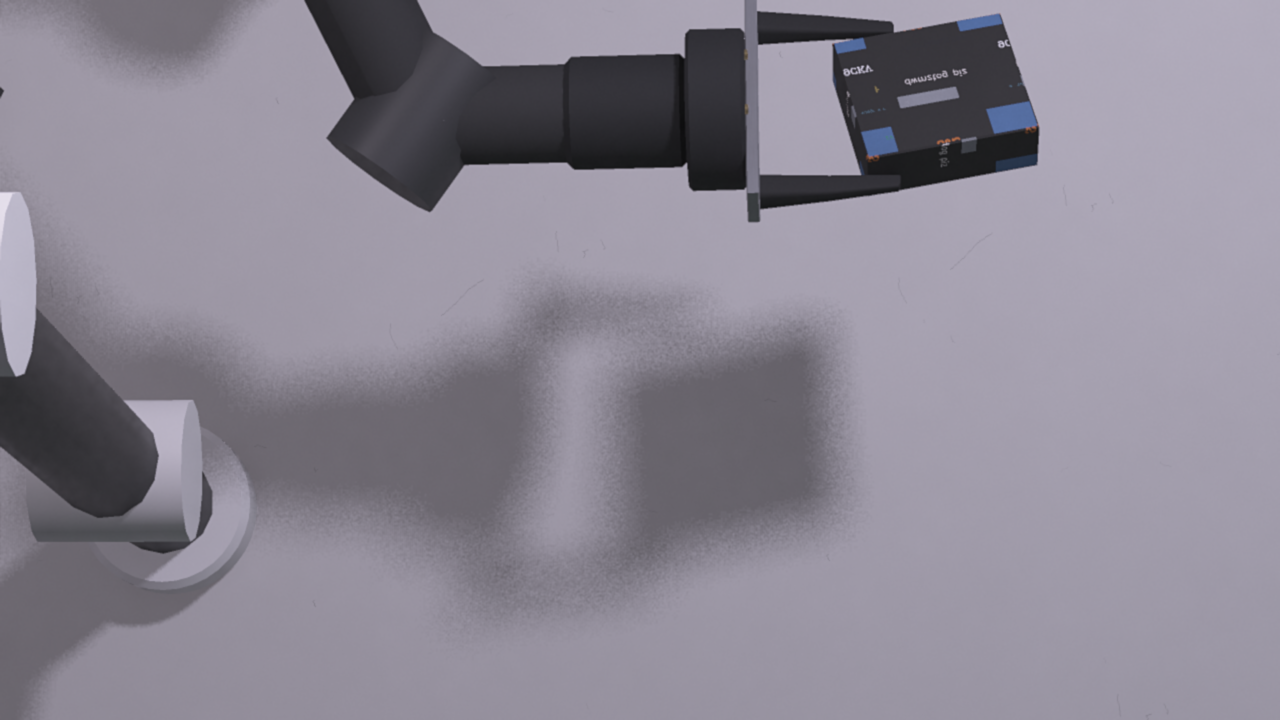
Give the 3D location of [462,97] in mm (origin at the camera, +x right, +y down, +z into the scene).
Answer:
(-83, -123, 1722)

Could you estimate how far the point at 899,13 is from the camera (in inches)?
79.65

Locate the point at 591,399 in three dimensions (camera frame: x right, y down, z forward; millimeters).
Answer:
(-26, 21, 1997)

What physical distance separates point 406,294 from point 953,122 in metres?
0.411

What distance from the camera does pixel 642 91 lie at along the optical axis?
1717 mm

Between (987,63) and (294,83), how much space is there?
46.2 centimetres

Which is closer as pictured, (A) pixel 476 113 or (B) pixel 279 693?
(A) pixel 476 113

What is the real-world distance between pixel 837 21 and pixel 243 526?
44.2cm

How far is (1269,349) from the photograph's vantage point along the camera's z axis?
1990mm

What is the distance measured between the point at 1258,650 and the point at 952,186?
30.0 centimetres

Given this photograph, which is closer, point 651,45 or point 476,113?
point 476,113

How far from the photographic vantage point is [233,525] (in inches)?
77.06

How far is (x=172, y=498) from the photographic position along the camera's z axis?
1779 mm

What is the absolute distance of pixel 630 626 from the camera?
1.978m

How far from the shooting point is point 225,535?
1957mm

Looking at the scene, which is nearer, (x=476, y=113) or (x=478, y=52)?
(x=476, y=113)

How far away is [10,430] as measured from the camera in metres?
1.543

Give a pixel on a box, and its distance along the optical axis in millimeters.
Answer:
(936, 102), 1718 millimeters
